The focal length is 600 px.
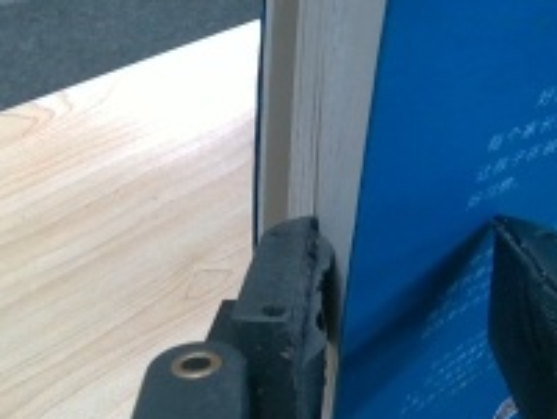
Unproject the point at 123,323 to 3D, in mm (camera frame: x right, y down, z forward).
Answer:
(-83, 62, 333)

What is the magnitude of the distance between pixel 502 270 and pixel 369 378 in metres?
0.035

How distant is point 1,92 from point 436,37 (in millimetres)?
1292

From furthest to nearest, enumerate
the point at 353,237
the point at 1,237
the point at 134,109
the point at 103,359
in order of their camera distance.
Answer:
1. the point at 134,109
2. the point at 1,237
3. the point at 103,359
4. the point at 353,237

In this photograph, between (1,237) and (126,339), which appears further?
(1,237)

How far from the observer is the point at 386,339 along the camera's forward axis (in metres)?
0.107

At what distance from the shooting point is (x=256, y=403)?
75 mm

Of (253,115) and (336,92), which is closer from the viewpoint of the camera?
(336,92)

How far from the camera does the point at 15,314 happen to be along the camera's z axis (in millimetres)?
330

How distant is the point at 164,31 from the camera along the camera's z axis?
55.96 inches

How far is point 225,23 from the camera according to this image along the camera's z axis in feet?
4.846

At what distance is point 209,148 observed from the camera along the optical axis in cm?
42.1

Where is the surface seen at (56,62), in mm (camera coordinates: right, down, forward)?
(-453, -303, 1313)

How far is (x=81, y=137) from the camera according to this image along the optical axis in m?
0.412

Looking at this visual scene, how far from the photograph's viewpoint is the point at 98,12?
143.6 centimetres

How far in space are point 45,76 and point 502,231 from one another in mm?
1317

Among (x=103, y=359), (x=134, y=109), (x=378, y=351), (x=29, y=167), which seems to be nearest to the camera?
(x=378, y=351)

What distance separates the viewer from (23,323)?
32.7 centimetres

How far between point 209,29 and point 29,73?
0.409 metres

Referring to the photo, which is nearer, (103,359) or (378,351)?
(378,351)

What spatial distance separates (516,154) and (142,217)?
29.4cm

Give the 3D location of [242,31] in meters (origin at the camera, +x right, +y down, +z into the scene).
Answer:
(-0.028, -0.145, 0.504)
